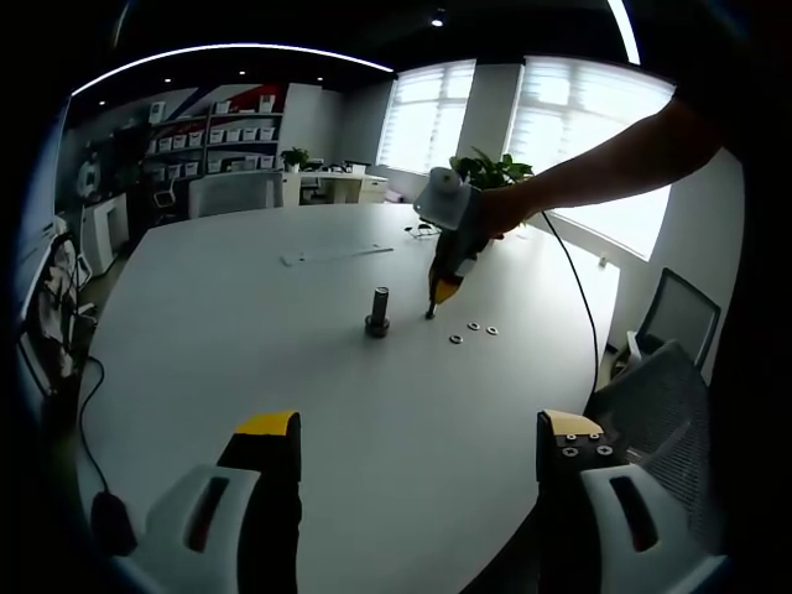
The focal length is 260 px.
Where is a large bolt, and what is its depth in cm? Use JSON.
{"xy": [378, 311], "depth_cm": 35.6}
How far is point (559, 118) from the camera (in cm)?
175.8
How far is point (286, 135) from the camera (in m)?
3.826
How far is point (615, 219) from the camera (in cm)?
167.8
